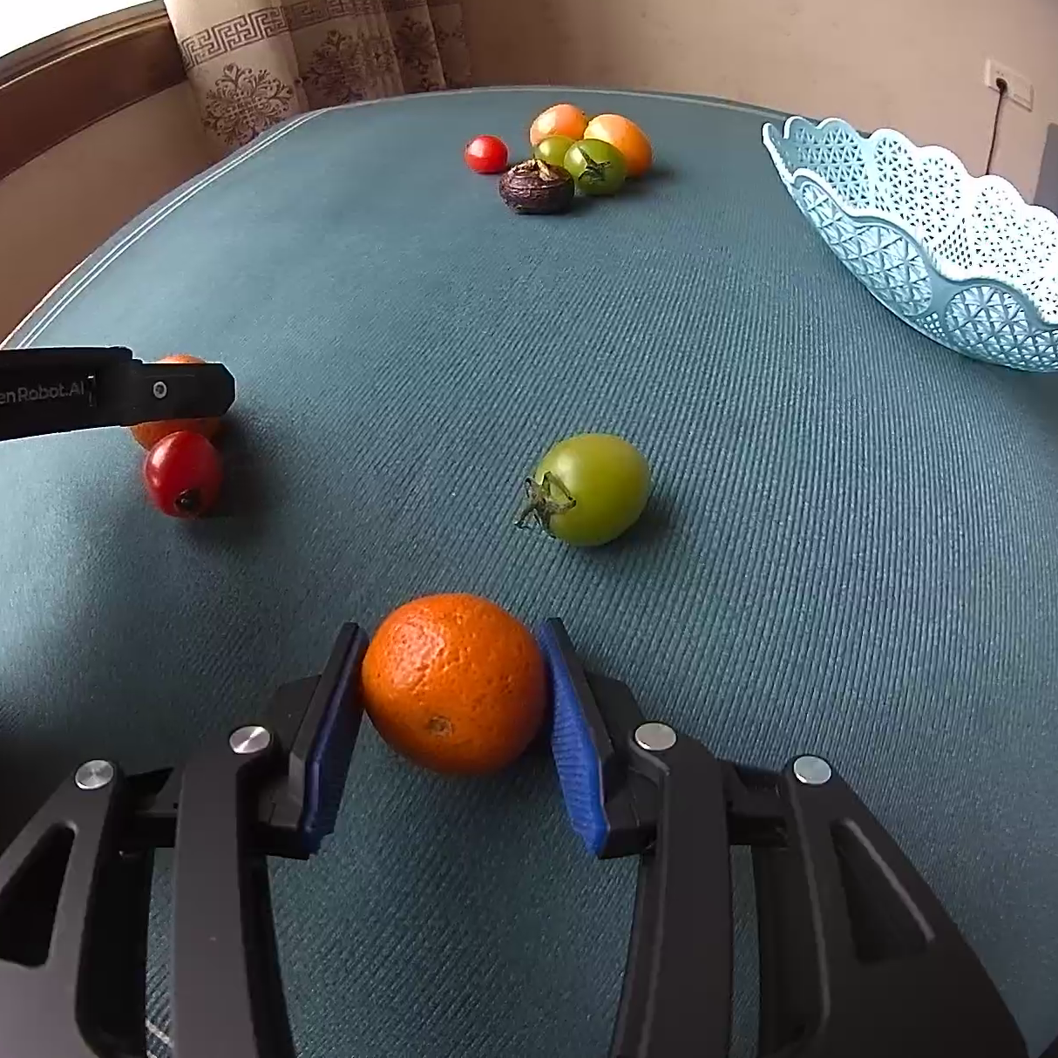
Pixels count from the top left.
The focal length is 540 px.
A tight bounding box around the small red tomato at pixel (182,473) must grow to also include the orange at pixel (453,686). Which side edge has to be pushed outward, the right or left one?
right

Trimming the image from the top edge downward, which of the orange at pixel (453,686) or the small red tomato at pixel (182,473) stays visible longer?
the orange

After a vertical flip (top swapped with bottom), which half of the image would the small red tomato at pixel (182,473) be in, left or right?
left

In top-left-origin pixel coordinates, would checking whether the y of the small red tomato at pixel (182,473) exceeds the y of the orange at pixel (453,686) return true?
no

